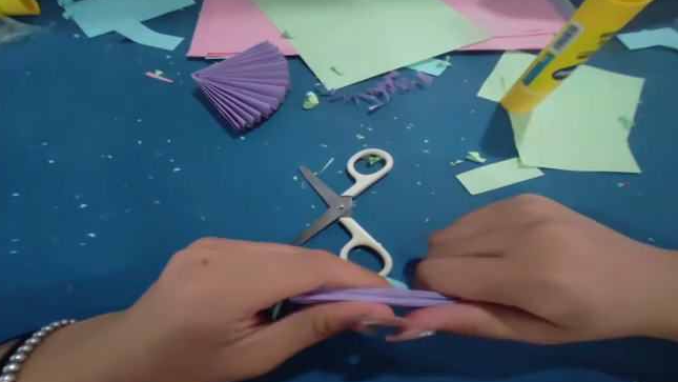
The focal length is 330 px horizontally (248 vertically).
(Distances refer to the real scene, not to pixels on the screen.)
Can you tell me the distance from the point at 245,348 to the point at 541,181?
0.677 ft

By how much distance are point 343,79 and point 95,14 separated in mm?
249

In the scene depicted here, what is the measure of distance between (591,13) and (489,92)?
91 mm

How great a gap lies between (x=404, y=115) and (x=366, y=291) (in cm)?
17.3

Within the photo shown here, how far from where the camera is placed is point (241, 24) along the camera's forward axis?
28.1 cm

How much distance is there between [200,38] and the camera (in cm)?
27.4

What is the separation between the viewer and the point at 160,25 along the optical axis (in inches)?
11.22

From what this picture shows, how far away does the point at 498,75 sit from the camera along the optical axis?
256 mm

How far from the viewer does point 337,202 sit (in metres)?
0.203

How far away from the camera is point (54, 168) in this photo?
0.218 m

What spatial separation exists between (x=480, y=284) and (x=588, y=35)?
174 millimetres

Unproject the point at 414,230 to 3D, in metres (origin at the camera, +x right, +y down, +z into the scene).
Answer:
(0.044, 0.031, 0.195)

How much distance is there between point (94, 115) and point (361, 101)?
19.8cm

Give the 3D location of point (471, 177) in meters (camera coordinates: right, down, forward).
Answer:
(0.086, -0.012, 0.214)

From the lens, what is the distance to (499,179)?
0.213 m

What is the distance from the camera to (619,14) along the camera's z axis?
156mm

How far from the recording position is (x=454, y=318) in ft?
0.397

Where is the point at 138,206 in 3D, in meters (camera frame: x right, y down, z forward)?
(-0.125, 0.013, 0.204)
